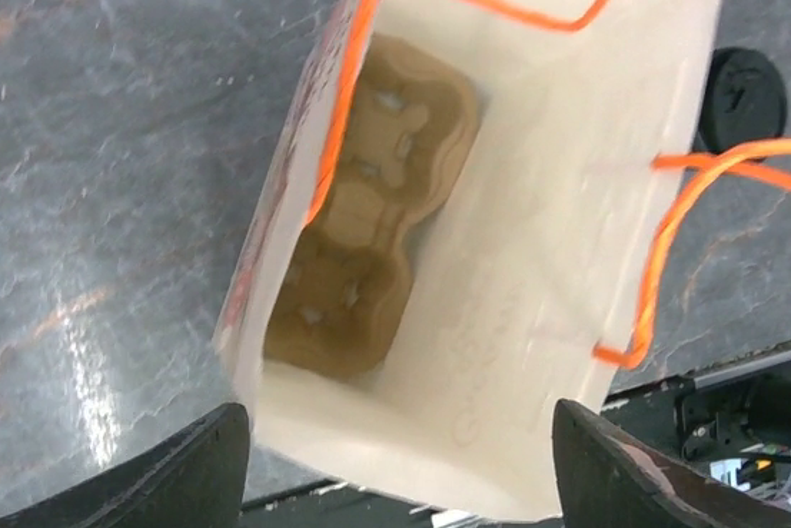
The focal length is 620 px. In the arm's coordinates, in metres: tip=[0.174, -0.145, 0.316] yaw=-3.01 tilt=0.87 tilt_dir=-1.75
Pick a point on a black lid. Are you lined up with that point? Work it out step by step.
Black lid: at (743, 112)
Where the gripper would land, going straight down: (254, 340)
Offset right in the image ≈ 0.335 m
Offset up in the image ≈ 0.162 m
Image right, in the arm's axes = (cos(yaw), sin(yaw)) = (cos(-3.01), sin(-3.01)) = (-0.991, -0.131)
Image up, in the arm's axes = (-sin(yaw), cos(yaw)) = (0.131, -0.991)
Move = offset right · image right + offset up · image up = 0.335 · (-0.991, -0.131) + 0.162 · (0.131, -0.991) = (-0.311, -0.204) m
New position = tip + move = (0.174, -0.145) + (-0.311, -0.204) = (-0.137, -0.349) m
Length of the move = √((-0.311)² + (-0.204)²) = 0.372 m
Lined up (within 0.02 m)? 0.372 ≥ 0.02, so no
